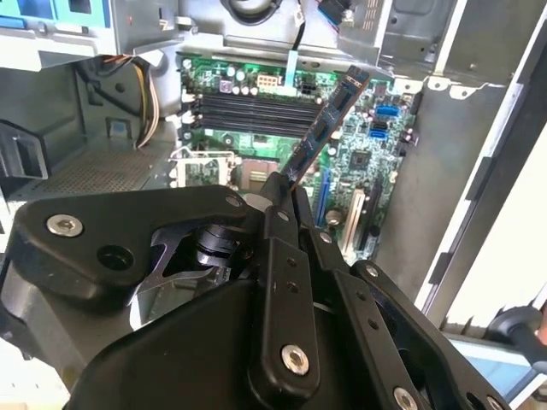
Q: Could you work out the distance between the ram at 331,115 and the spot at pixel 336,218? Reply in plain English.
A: The estimated distance from the spot at pixel 336,218 to the ram at 331,115 is 10.7 in.
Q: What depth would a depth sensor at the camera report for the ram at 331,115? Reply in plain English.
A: The ram at 331,115 has a depth from the camera of 5.7 in.
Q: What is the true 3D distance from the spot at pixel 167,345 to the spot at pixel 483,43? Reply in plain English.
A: The vector from the spot at pixel 167,345 to the spot at pixel 483,43 has a length of 12.1 in.
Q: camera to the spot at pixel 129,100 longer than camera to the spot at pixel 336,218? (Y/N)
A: N
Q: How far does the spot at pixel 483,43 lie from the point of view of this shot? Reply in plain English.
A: In camera coordinates, the spot at pixel 483,43 has a depth of 10.2 in.
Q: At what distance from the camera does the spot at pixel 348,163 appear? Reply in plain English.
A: The z-distance from the camera to the spot at pixel 348,163 is 14.9 in.
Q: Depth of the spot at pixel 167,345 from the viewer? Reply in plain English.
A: The spot at pixel 167,345 has a depth from the camera of 2.4 in.
